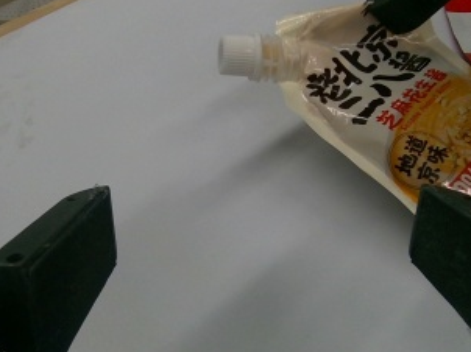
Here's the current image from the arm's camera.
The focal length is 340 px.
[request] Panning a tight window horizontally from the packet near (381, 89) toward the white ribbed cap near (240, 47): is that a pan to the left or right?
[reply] left
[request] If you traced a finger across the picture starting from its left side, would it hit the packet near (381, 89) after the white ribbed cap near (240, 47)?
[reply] yes
